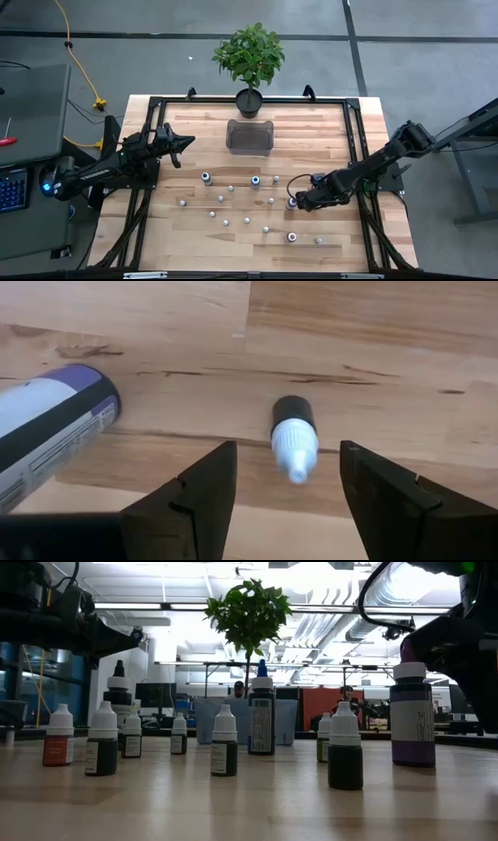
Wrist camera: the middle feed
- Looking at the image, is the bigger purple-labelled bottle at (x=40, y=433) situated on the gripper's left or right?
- Left.
